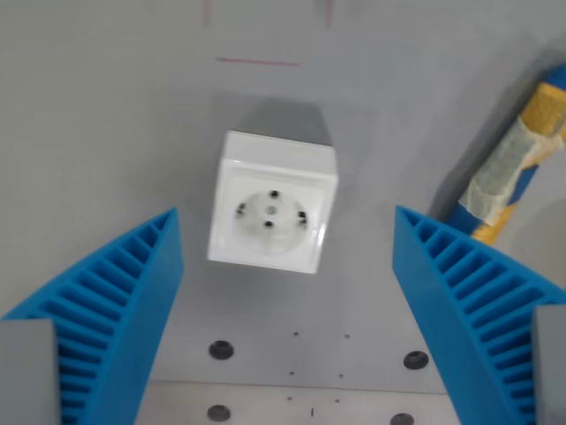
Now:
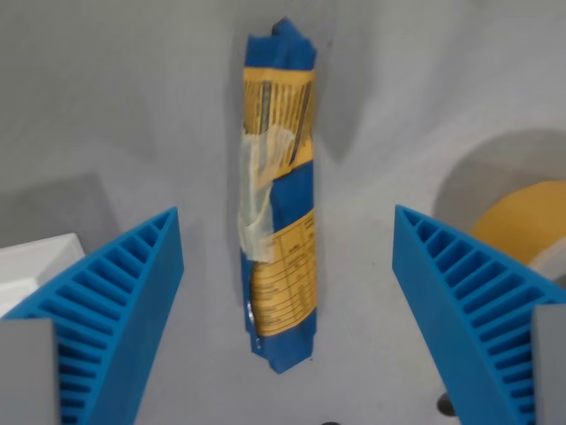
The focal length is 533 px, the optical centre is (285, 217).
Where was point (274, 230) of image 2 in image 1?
[507, 204]
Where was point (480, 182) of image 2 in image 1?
out of view
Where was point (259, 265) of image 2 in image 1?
[483, 225]
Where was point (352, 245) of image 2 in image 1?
[518, 232]
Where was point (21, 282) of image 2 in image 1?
[329, 173]
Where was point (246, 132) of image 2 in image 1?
[529, 129]
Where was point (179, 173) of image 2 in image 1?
[436, 133]
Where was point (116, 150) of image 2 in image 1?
[403, 97]
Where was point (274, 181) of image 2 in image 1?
[524, 170]
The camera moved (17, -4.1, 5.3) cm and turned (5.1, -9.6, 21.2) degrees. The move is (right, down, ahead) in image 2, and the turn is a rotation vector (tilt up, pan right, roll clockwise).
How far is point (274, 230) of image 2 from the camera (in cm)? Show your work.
In image 1: (507, 204)
Lens distortion: small
With the camera's turn undone = (507, 204) rotated by (-5.1, 9.6, -21.2) degrees = (604, 148)
Shift in x = 604 − 274 = 330 px
Pixels from centre = 604 − 285 = 319 px
Depth = (focal length × move right − pixels from centre × move ahead) / shift = (533 × 17 − 319 × 5.3) / 330 = (9061 − 1690.7) / 330 = 7370.3 / 330 = 22.3 cm
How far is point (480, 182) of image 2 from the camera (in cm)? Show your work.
In image 1: out of view, so can't triangulate
Depth ≈ 25.4 cm
